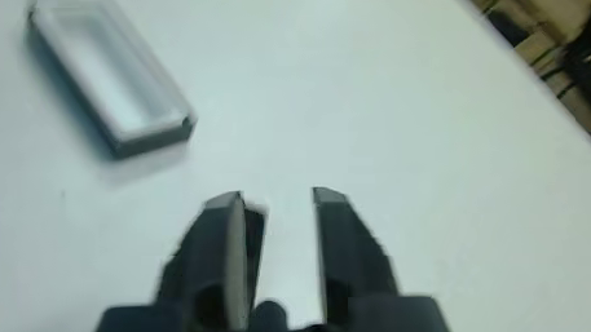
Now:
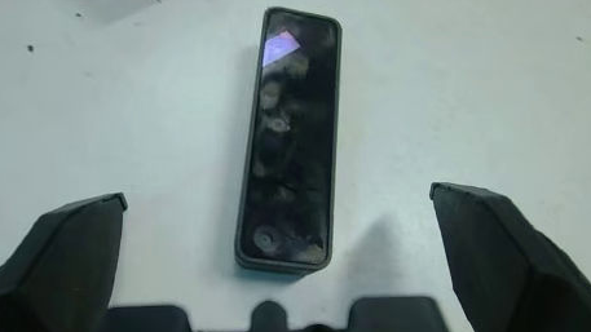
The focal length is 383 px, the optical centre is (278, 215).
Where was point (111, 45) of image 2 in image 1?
[118, 201]
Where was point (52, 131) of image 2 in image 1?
[70, 258]
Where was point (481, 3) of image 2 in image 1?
[355, 198]
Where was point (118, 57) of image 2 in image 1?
[122, 210]
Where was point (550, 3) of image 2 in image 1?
[396, 202]
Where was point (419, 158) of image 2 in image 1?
[307, 298]
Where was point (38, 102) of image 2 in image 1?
[62, 236]
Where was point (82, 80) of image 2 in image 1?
[95, 224]
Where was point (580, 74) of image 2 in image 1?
[408, 251]
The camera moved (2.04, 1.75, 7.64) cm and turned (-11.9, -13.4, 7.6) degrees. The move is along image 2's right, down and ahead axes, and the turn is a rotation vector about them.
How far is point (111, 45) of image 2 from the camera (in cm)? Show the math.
Match in image 1: (118, 201)
Lens distortion: small
With the camera's turn undone = (118, 201) rotated by (11.9, 13.4, -7.6) degrees = (207, 138)
Parallax in x = 207 − 111 = 96 px
Pixels from centre = 207 − 278 = -71 px
Depth = (focal length × move right − pixels from centre × move ahead) ÷ parallax = (383 × 2.04 − (-71) × 7.64) ÷ 96 = (781.32 − (-542.44)) ÷ 96 = 1323.76 ÷ 96 = 13.8 cm
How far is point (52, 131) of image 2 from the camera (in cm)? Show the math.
Match in image 1: (70, 258)
Lens distortion: small
With the camera's turn undone = (70, 258) rotated by (11.9, 13.4, -7.6) degrees = (177, 197)
Parallax in x = 177 − 52 = 125 px
Pixels from centre = 177 − 278 = -101 px
Depth = (focal length × move right − pixels from centre × move ahead) ÷ parallax = (383 × 2.04 − (-101) × 7.64) ÷ 125 = (781.32 − (-771.64)) ÷ 125 = 1552.96 ÷ 125 = 12.4 cm
